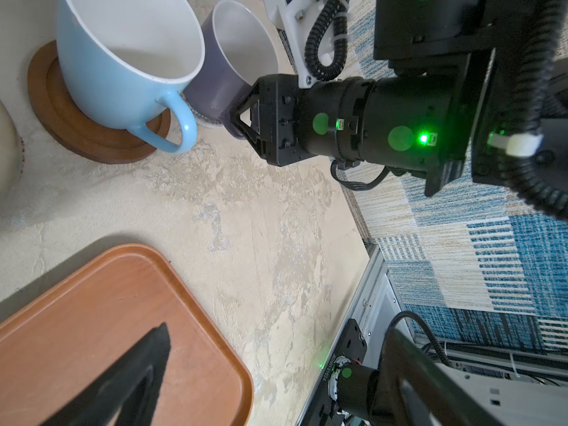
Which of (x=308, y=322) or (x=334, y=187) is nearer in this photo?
(x=308, y=322)

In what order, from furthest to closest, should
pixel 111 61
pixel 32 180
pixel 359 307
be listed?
pixel 359 307
pixel 32 180
pixel 111 61

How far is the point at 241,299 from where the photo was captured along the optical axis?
0.295 metres

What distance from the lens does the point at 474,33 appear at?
117mm

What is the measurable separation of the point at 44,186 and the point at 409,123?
10.50 inches

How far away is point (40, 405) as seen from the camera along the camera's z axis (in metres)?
0.161

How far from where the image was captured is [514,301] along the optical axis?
498 millimetres

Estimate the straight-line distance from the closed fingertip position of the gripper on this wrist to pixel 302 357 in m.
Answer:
0.301

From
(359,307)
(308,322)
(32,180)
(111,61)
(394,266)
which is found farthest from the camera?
(394,266)

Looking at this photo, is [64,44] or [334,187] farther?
[334,187]

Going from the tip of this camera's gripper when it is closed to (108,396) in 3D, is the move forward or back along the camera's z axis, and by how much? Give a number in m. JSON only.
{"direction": "back", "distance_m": 0.030}

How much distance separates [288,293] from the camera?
13.98 inches

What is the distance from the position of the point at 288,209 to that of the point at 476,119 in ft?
0.911

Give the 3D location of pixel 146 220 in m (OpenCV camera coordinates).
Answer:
(-0.136, 0.007, 0.229)

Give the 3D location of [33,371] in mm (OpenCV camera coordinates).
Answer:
(-173, 102, 161)

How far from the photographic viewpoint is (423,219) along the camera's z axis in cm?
51.8

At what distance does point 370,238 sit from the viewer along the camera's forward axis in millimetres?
609

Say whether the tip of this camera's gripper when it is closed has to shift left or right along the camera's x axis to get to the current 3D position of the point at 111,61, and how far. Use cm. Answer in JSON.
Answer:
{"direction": "left", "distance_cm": 9.4}

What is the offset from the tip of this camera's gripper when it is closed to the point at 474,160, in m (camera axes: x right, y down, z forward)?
(0.105, -0.074, 0.034)

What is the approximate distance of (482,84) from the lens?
0.412 ft

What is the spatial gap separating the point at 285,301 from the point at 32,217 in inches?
11.19

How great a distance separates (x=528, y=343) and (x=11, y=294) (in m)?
0.813

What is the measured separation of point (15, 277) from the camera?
163 millimetres

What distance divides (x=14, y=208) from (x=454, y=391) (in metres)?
0.267

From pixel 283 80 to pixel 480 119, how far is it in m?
0.122

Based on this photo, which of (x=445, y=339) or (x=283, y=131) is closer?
(x=283, y=131)

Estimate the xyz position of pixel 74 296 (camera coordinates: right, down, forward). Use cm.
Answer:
(-16.4, 6.1, 18.2)
